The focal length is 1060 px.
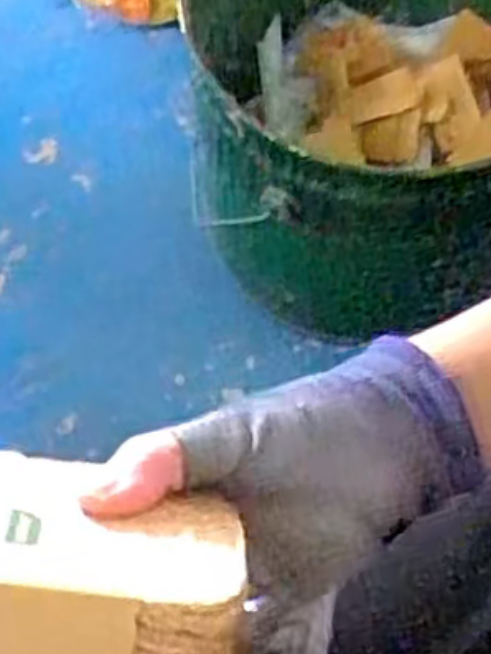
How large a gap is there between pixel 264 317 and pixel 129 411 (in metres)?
0.147

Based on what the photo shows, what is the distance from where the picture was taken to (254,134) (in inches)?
27.61

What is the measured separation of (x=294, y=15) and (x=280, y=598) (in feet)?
2.140

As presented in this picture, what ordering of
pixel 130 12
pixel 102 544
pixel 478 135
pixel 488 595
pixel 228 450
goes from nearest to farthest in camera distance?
1. pixel 102 544
2. pixel 228 450
3. pixel 488 595
4. pixel 478 135
5. pixel 130 12

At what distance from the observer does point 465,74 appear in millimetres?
841

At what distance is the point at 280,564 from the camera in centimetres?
36.1

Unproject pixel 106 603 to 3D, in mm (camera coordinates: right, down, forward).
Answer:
(-39, 77, 295)

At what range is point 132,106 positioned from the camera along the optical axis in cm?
104.1

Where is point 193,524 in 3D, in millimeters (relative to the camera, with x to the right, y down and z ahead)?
(-16, 62, 331)

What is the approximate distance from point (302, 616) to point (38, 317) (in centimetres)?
63.9

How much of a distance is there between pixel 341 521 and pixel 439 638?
9.7 centimetres

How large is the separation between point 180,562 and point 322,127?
593 millimetres

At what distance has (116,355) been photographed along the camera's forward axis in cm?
94.4

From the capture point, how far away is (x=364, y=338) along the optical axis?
928 millimetres

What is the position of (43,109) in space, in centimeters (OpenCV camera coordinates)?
(-19.8, -21.3, 104.3)

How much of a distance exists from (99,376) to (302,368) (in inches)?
7.04

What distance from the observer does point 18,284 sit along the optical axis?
96.5 cm

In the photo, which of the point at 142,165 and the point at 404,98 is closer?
the point at 404,98

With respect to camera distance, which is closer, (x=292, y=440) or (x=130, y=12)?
(x=292, y=440)

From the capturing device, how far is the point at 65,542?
0.308 metres

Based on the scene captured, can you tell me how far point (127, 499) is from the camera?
326 mm

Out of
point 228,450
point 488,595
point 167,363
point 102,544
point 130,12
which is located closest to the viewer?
point 102,544

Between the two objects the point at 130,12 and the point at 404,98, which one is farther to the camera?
the point at 130,12
